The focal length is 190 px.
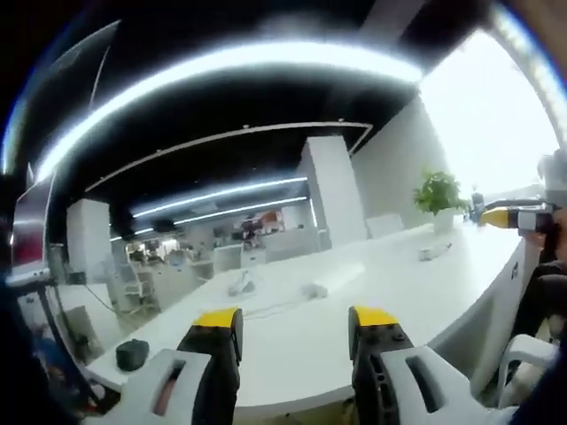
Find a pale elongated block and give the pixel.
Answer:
(332,279)

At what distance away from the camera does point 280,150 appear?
3.571 m

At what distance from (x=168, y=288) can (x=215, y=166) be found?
254.4 cm

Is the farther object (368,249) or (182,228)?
(182,228)

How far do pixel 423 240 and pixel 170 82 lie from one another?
285.3cm

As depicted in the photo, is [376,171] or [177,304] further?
[376,171]

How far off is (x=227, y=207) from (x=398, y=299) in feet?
15.304

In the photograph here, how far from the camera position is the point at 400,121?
2.283m

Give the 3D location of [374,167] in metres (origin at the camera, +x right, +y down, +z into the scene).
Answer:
(1.602, -1.038, 3.255)

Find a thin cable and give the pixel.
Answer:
[275,307]

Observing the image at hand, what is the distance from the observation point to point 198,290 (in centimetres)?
64.7

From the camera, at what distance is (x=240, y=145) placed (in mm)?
3150

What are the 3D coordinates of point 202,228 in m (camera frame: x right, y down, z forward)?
(-2.274, 0.182, 4.451)

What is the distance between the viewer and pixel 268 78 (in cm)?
184.3

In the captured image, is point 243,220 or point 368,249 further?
point 243,220

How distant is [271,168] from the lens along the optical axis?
13.863 ft

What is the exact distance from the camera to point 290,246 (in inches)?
57.14

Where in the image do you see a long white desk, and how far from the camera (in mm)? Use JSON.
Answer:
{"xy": [425, 292], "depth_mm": 285}

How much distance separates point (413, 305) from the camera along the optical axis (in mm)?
261

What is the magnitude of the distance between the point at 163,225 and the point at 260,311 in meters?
5.109
